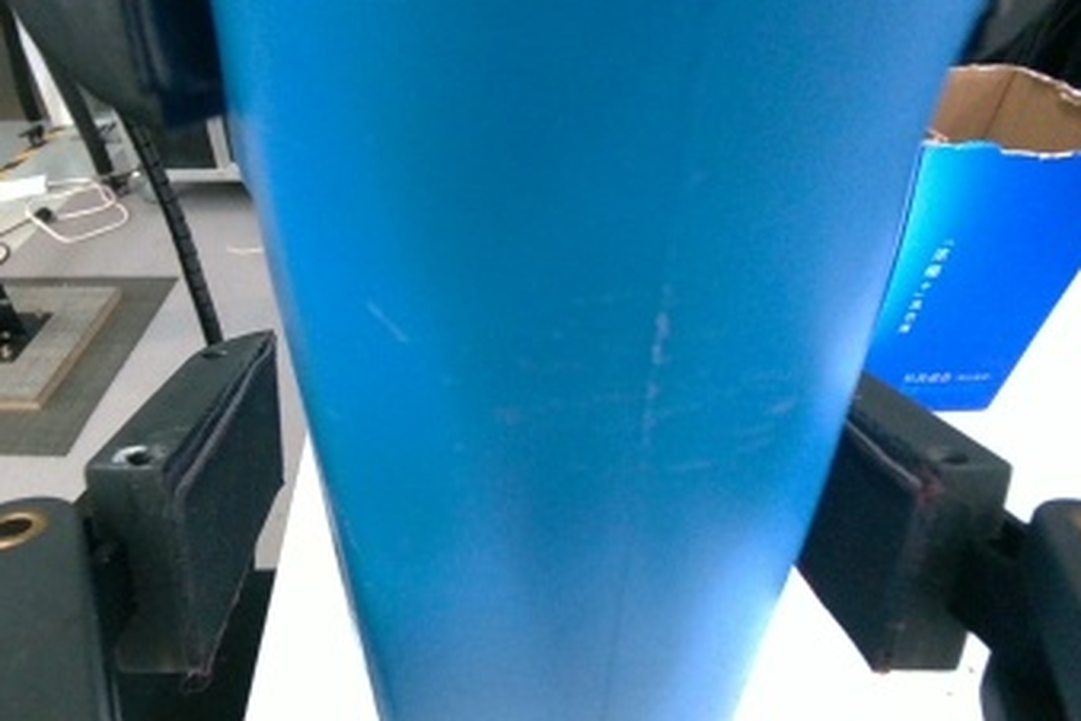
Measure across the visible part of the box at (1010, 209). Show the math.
Actual size ~ 17.7 cm
Edge pixels: (954, 410), (1048, 79)
Apparent size = sqrt((1048 - 954)**2 + (410 - 79)**2) = 344 px
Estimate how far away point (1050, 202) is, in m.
0.309
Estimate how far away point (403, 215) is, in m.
0.042
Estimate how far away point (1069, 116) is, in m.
0.336
